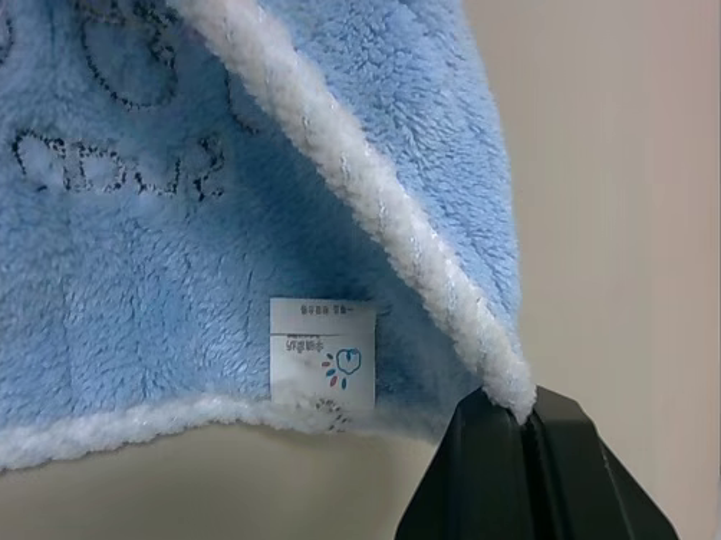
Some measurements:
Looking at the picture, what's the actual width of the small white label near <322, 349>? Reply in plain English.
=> Edge to edge, the small white label near <322, 349> spans 2.0 centimeters.
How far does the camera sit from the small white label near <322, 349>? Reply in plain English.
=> In this image, the depth of the small white label near <322, 349> is roughly 11.4 centimeters.
